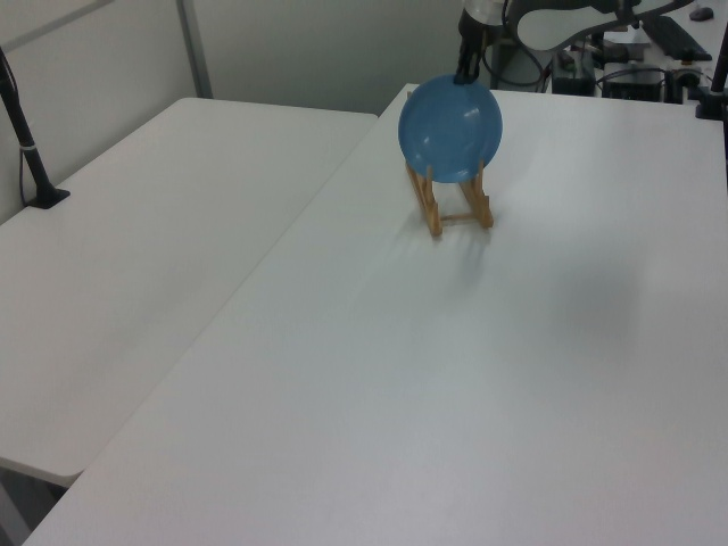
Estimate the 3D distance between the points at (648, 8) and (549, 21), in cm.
12.6
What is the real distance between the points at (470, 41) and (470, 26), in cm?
2.8
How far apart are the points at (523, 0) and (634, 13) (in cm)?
14.8
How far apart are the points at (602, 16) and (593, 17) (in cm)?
1.2
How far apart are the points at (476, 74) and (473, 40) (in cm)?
5.9
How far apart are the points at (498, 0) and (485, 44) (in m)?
0.102
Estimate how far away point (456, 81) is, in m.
1.284
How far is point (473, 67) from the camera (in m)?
1.187
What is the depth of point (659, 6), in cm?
90.5
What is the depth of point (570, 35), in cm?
97.2
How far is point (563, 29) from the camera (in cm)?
96.3
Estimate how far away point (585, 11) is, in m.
0.938
